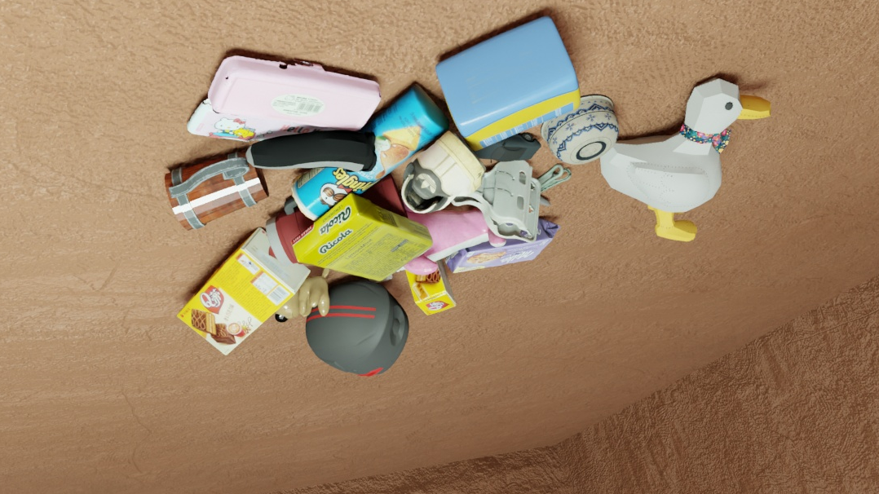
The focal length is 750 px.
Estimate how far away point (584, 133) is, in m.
1.09
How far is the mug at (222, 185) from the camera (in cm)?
94.9
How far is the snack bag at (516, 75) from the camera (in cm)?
96.8
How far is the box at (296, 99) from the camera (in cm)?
90.0
